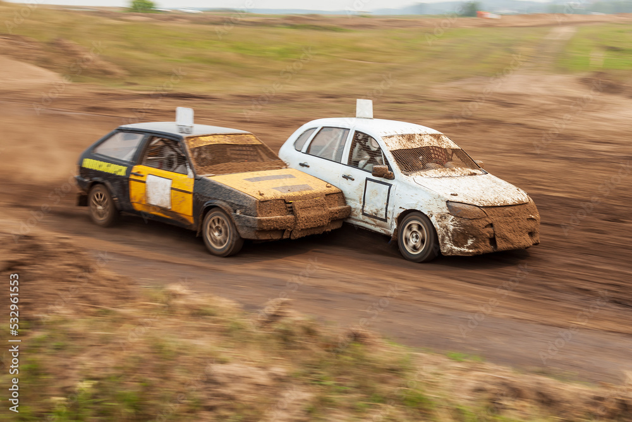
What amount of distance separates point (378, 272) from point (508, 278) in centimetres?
153

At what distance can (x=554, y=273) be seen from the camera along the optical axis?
7.45 m

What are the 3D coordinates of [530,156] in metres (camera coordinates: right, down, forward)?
(5.15, -1.31, 14.53)

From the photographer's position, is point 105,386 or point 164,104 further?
point 164,104

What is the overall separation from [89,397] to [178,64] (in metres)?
26.7

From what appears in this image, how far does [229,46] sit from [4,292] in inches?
1164

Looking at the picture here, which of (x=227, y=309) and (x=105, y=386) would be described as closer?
(x=105, y=386)

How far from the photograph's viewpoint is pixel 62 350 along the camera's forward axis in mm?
4609

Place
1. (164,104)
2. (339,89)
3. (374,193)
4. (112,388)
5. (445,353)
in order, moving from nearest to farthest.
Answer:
(112,388), (445,353), (374,193), (164,104), (339,89)

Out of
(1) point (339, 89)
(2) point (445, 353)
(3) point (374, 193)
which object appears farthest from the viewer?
(1) point (339, 89)

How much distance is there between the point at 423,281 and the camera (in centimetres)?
689

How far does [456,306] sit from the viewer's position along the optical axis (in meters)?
6.16

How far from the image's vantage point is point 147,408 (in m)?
3.96

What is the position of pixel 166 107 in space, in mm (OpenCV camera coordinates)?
(-5049, -3501, 20438)

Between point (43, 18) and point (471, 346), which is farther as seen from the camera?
point (43, 18)

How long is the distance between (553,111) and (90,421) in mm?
19420

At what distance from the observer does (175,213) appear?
26.7 ft

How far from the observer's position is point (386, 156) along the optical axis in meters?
8.16

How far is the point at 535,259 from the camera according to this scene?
7.98 m

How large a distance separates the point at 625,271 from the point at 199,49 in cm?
2844

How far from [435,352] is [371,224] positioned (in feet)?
11.2

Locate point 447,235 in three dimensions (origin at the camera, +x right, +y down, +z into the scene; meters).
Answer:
(1.58, 0.29, 7.31)

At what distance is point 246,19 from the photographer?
1890 inches
